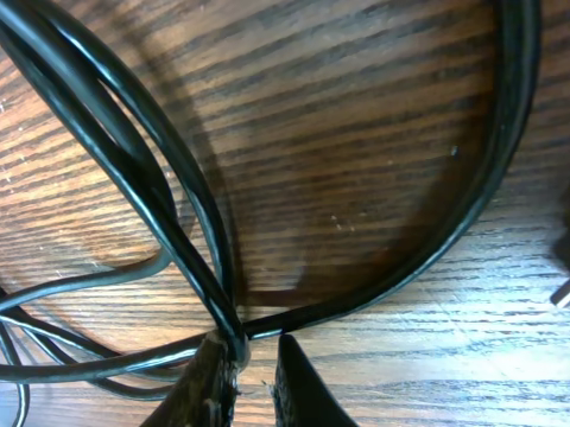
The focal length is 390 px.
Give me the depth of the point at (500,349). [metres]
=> 0.084
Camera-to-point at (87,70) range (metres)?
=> 0.066
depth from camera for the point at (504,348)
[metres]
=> 0.083
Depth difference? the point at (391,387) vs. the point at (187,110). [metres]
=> 0.029
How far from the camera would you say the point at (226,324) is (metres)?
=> 0.088
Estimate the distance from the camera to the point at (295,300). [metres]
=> 0.096
